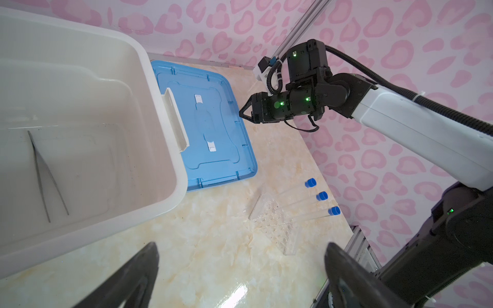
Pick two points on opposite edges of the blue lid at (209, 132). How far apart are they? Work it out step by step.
Actual size ~ 33.3 cm
Endpoints: (190, 67), (224, 183)
Size in the image = sqrt((224 - 190)**2 + (183 - 67)**2) = 121 px
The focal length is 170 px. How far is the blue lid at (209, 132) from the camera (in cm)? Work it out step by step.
Depth = focal length * actual size / size in the image = 170 * 33.3 / 121 = 46.8 cm
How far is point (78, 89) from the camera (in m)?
0.266
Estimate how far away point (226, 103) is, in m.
0.539
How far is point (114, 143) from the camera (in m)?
0.333
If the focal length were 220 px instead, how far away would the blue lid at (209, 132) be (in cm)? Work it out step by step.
Depth = focal length * actual size / size in the image = 220 * 33.3 / 121 = 60.5 cm
